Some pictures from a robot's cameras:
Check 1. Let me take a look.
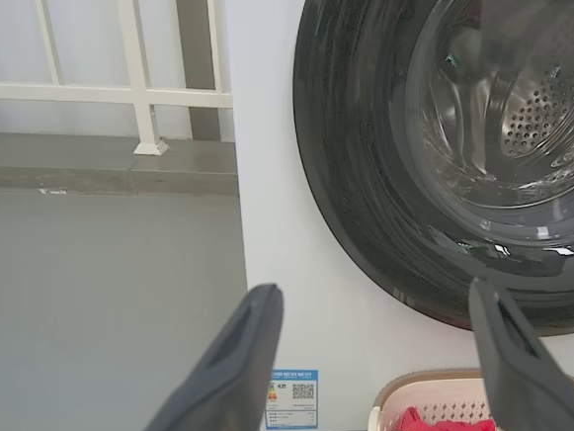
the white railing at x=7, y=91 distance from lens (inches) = 48.9
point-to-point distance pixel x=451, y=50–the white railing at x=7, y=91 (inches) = 44.9
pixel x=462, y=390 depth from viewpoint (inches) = 21.8
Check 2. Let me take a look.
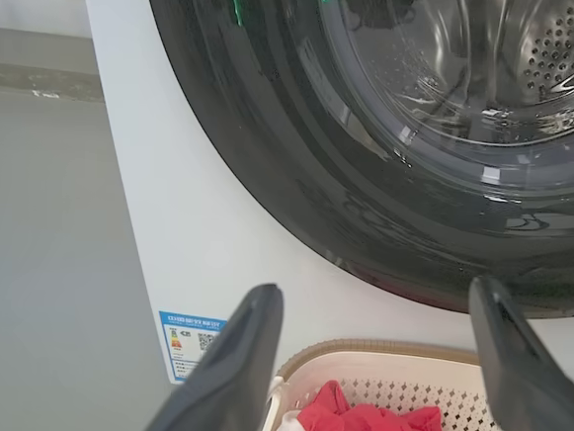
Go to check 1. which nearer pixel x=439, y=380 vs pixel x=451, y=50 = pixel x=451, y=50
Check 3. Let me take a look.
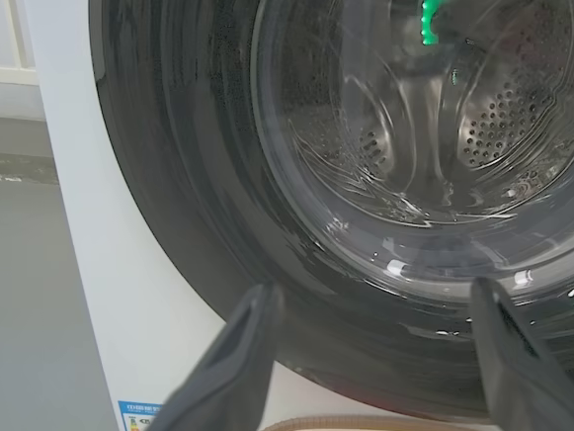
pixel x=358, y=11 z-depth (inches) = 13.4
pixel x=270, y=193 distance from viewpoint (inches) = 14.8
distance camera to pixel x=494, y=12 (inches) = 12.7
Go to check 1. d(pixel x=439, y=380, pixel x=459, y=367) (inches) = 1.2
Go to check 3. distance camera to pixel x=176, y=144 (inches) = 13.6
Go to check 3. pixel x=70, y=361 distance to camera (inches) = 28.9
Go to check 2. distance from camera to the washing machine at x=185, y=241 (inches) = 17.4
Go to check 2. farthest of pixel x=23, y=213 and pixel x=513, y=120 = pixel x=23, y=213
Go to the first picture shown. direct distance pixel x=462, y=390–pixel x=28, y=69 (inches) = 45.9
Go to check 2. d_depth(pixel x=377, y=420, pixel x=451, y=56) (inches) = 2.3
